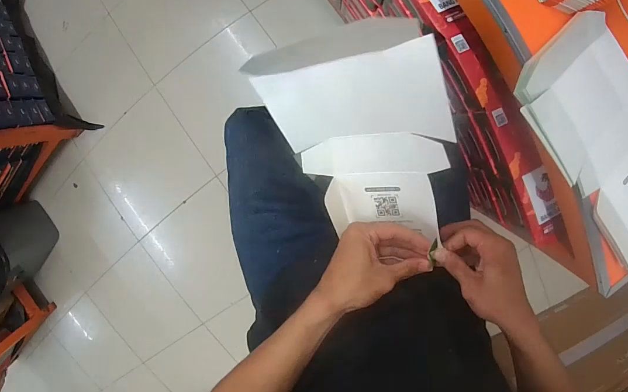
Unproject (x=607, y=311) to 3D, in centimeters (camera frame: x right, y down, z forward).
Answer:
(114.5, 38.6, 99.9)

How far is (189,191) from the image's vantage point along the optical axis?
118.2 centimetres

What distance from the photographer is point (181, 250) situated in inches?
47.95

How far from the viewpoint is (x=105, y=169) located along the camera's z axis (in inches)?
46.57

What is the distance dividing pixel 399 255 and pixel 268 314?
212 millimetres

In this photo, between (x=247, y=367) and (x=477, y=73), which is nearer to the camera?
(x=247, y=367)

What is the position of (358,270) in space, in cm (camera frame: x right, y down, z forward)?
(4.5, 7.4, 35.2)

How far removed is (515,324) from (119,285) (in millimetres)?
1428

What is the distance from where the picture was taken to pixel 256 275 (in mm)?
512

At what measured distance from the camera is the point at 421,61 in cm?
27.3

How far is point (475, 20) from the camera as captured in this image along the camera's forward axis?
0.350 meters

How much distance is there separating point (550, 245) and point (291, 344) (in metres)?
0.441

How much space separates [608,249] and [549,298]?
1.124 m

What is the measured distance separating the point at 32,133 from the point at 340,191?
109.7cm

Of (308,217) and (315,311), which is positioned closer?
(315,311)

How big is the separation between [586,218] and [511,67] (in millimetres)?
198

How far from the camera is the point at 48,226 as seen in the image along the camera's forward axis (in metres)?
1.229

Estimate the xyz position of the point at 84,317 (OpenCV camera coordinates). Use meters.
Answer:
(-1.058, 0.495, 1.323)

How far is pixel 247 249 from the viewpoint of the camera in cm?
53.1

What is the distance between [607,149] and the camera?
12.38 inches

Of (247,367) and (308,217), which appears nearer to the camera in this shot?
(247,367)
